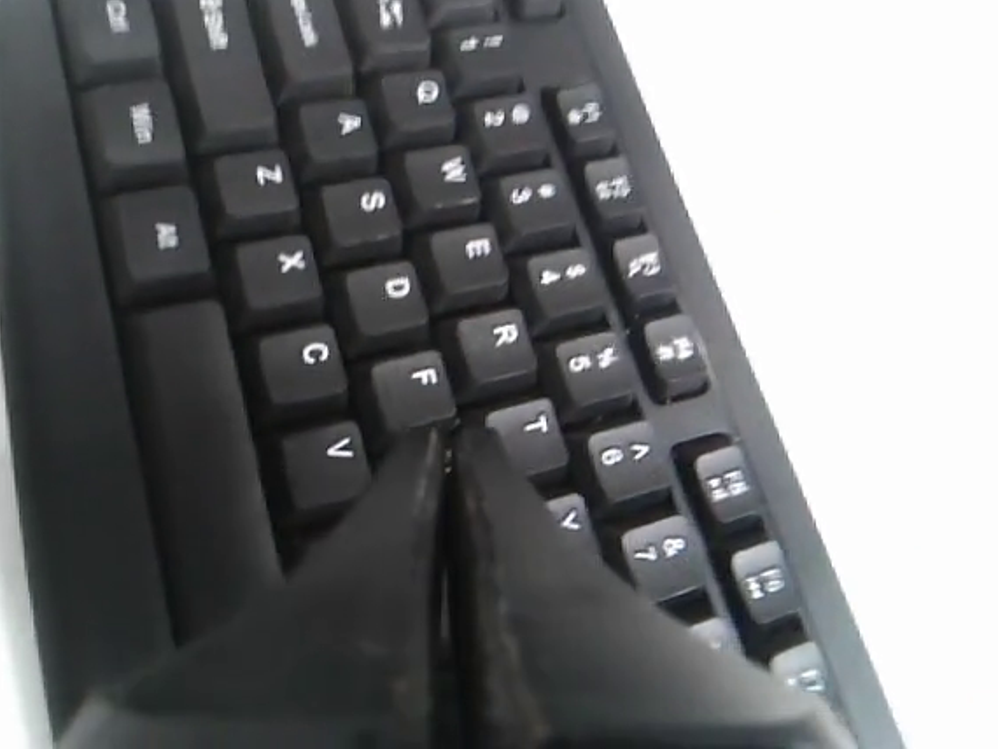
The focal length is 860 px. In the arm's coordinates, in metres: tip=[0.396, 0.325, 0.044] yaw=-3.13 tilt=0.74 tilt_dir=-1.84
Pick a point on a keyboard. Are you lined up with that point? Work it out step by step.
Keyboard: pixel (326, 205)
Where the gripper would land if lowered straight down: (366, 555)
Offset right in the picture ≈ -0.014 m
Offset up in the picture ≈ 0.065 m
Picture right, in the arm's axes = (cos(yaw), sin(yaw)) = (cos(-3.13), sin(-3.13)) = (-1.000, -0.012)
Picture up, in the arm's axes = (-sin(yaw), cos(yaw)) = (0.012, -1.000)
Move = offset right × picture right + offset up × picture up = -0.014 × (-1.000, -0.012) + 0.065 × (0.012, -1.000) = (0.015, -0.065) m
Target = tip + move = (0.396, 0.325) + (0.015, -0.065) = (0.411, 0.260) m
Length of the move = √(0.015² + (-0.065)²) = 0.067 m
Lined up (within 0.02 m)? 0.067 ≥ 0.02, so no
